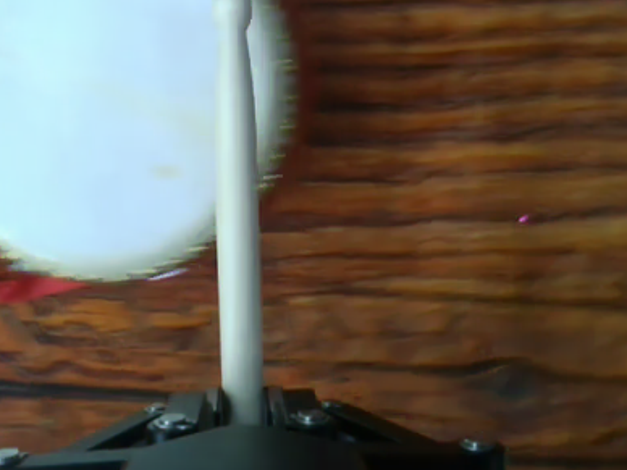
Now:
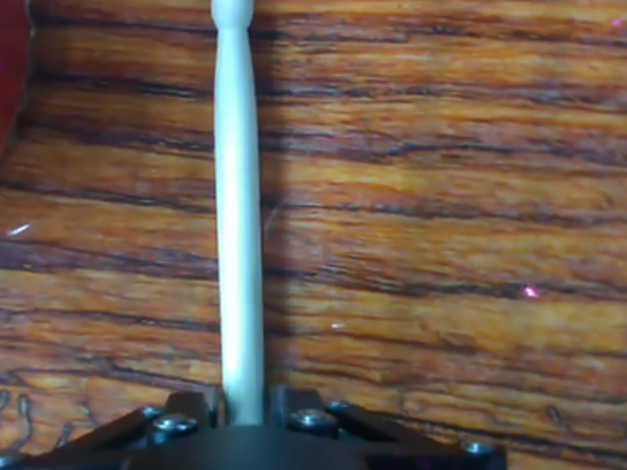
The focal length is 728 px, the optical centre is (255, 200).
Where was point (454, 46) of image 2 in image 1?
[553, 66]
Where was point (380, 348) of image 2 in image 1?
[516, 257]
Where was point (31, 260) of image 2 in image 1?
[287, 225]
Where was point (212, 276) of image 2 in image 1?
[406, 224]
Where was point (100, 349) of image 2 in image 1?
[337, 277]
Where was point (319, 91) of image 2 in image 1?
[469, 101]
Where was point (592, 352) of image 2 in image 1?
out of view
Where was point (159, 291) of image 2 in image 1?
[372, 236]
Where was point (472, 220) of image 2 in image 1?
[570, 173]
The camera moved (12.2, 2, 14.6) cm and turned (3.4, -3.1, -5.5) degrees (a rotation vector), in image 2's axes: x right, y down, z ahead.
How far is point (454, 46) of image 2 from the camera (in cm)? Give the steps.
Same point in image 1: (553, 66)
Lens distortion: small
Corrected for the turn = (553, 66) rotated by (-3.4, 3.1, 5.5) degrees = (607, 139)
Shift in x = 607 − 454 = 153 px
Pixels from centre = 607 − 255 = 352 px
Depth = (focal length × move right − pixels from centre × move ahead) ÷ shift = (728 × 12.2 − 352 × 14.6) ÷ 153 = (8881.6 − 5139.2) ÷ 153 = 3742.4 ÷ 153 = 24.5 cm
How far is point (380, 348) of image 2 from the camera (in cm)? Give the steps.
Same point in image 1: (516, 257)
Lens distortion: small
Corrected for the turn = (516, 257) rotated by (-3.4, 3.1, 5.5) degrees = (554, 330)
Shift in x = 554 − 380 = 174 px
Pixels from centre = 554 − 255 = 299 px
Depth = (focal length × move right − pixels from centre × move ahead) ÷ shift = (728 × 12.2 − 299 × 14.6) ÷ 174 = (8881.6 − 4365.4) ÷ 174 = 4516.2 ÷ 174 = 26.0 cm
